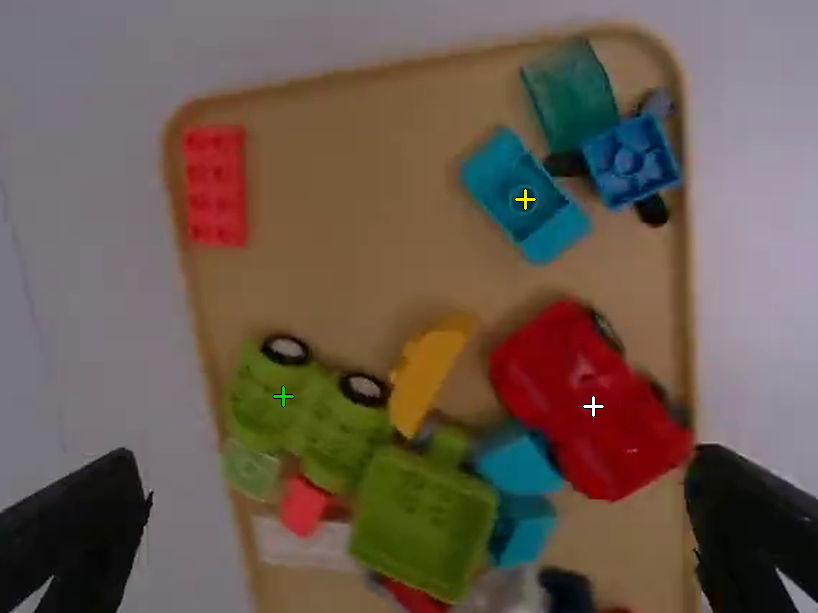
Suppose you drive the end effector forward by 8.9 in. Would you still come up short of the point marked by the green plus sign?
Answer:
no
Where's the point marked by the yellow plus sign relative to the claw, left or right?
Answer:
right
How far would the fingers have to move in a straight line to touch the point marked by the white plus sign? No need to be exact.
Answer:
7 in
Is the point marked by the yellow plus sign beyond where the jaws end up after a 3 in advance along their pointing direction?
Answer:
yes
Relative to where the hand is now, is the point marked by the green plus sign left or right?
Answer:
left
